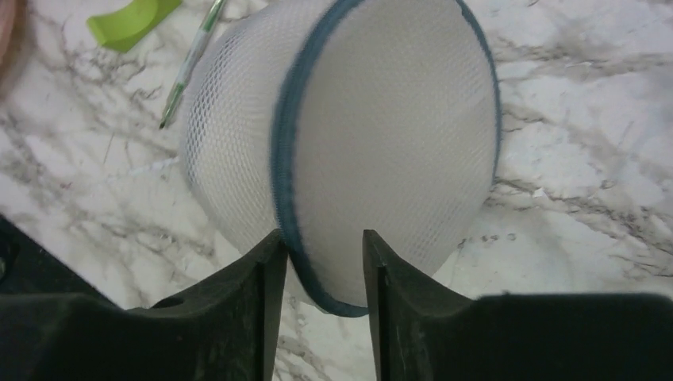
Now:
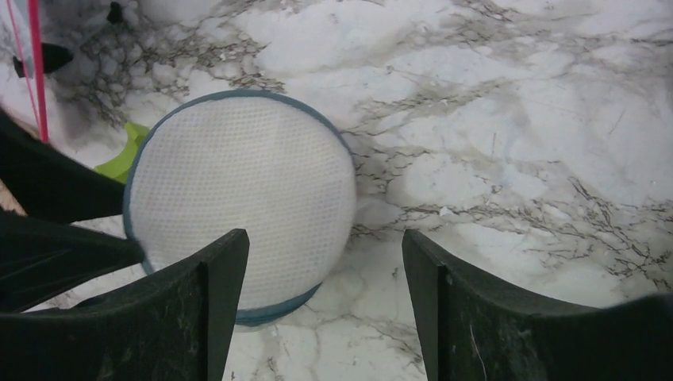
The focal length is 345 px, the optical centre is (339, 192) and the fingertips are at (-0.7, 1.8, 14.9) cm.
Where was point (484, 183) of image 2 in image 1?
[596, 175]
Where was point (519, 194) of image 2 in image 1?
[629, 197]
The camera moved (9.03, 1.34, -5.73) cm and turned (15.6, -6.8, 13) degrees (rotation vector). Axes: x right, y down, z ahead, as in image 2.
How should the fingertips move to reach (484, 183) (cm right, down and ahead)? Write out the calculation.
Same point in image 1: (596, 175)
Lens distortion: small
Without the rotation = (596, 175) rotated by (-15.6, 6.8, -13) degrees = (665, 203)
Shift in x = 665 - 484 = 181 px
Pixels from centre = 665 - 339 = 326 px
Depth = (focal length * move right - pixels from centre * move ahead) / shift = (345 * 9.03 - 326 * (-5.73)) / 181 = (3115.35 - (-1867.98)) / 181 = 4983.33 / 181 = 27.5 cm
Right of the camera = (x - centre x) * depth / focal length = (484 - 339) * 27.5 / 345 = 11.6 cm
Down from the camera = (y - centre y) * depth / focal length = (183 - 192) * 27.5 / 345 = -0.7 cm
Offset = (right, down, depth) - fingertips = (11.6, -0.7, 27.5) - (-0.7, 1.8, 14.9) = (12.3, -2.5, 12.6) cm
Is that point where the fingertips would close? no
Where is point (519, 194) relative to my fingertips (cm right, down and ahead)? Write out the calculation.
Same point in image 1: (629, 197)
Lens distortion: small
Without the rotation = (629, 197) rotated by (-15.6, 6.8, -13) degrees = (716, 218)
Shift in x = 716 - 519 = 197 px
Pixels from centre = 716 - 339 = 377 px
Depth = (focal length * move right - pixels from centre * move ahead) / shift = (345 * 9.03 - 377 * (-5.73)) / 197 = (3115.35 - (-2160.21)) / 197 = 5275.56 / 197 = 26.8 cm
Right of the camera = (x - centre x) * depth / focal length = (519 - 339) * 26.8 / 345 = 14.0 cm
Down from the camera = (y - centre y) * depth / focal length = (194 - 192) * 26.8 / 345 = 0.2 cm
Offset = (right, down, depth) - fingertips = (14.0, 0.2, 26.8) - (-0.7, 1.8, 14.9) = (14.7, -1.6, 11.9) cm
Is that point where the fingertips would close? no
